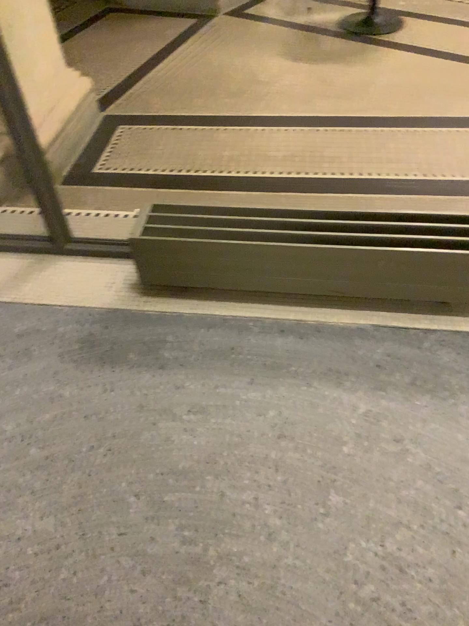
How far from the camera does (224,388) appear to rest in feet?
5.21

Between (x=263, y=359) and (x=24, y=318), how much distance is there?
2.88 ft

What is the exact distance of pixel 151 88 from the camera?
3.19 metres

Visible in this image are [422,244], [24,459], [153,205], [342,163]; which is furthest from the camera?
[342,163]

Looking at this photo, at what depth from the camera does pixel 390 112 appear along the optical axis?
2.78 m

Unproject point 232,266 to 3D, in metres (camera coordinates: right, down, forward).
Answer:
(0.00, -0.13, 1.70)

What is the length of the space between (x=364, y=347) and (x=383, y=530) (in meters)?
0.58

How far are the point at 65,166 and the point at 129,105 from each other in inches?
28.1

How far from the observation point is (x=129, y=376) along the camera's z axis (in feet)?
5.38

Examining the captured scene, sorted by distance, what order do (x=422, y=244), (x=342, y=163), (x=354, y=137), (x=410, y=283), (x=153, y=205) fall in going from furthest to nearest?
(x=354, y=137) > (x=342, y=163) > (x=153, y=205) > (x=410, y=283) > (x=422, y=244)

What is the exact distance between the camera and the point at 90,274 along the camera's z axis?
6.53 ft

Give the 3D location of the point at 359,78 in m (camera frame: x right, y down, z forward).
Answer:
(0.76, -1.37, 3.11)

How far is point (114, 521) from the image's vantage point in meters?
1.33

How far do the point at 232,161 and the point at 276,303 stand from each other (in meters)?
1.03

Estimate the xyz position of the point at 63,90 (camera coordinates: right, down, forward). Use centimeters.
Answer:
(-90, -114, 272)

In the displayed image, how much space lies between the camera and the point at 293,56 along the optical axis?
11.1 feet

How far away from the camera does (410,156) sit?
2473mm

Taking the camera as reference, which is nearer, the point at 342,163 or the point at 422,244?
the point at 422,244

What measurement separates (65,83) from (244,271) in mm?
1762

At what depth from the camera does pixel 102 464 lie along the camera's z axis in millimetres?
1435

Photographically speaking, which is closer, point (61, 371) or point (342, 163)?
point (61, 371)

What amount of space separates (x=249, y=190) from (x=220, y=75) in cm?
135
